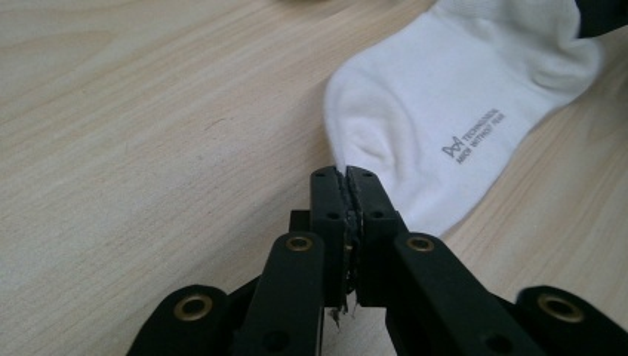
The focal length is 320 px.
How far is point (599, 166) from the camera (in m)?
0.162
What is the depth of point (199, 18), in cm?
14.6
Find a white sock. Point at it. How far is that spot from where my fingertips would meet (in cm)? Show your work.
Where the fingertips would meet: pixel (341, 199), depth ≈ 11.4 cm
White sock: pixel (439, 98), depth ≈ 14.7 cm
Forward = object depth − fingertip depth = 14.7 − 11.4 = 3.3 cm
Right of the fingertips ≈ 4.8 cm
Down from the fingertips ≈ -4.4 cm
Total distance = √(forward² + right² + down²) = √(3.3² + 4.8² + (-4.4)²) = 7.3 cm
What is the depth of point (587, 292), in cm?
13.0
